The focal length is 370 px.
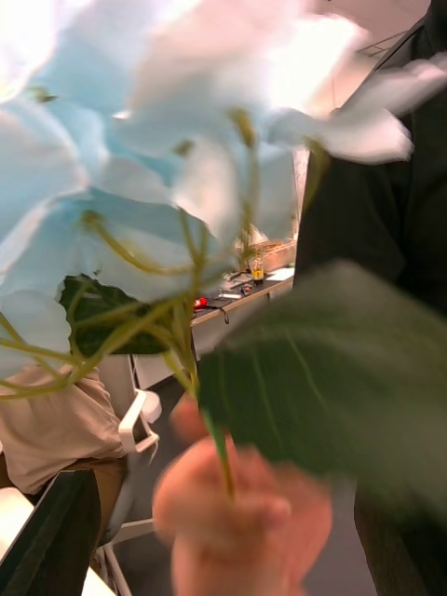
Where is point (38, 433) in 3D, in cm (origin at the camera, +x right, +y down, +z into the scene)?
(-53.9, 40.2, 108.8)

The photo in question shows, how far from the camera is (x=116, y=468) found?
1.178 meters

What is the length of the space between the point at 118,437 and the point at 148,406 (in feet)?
3.967

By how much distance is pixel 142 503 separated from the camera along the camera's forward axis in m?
1.718

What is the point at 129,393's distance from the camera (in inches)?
51.13

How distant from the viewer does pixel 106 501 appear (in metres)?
1.109

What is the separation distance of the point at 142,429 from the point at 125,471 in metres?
0.161

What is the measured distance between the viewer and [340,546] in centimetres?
133.6

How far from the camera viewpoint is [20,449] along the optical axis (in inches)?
42.71

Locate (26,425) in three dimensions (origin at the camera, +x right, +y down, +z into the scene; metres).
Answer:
(-0.571, 0.374, 1.078)

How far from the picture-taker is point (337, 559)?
1.294 m

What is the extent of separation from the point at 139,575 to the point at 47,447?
2.374ft

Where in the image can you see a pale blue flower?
[120,168]

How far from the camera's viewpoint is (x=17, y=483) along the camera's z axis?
1.103 metres
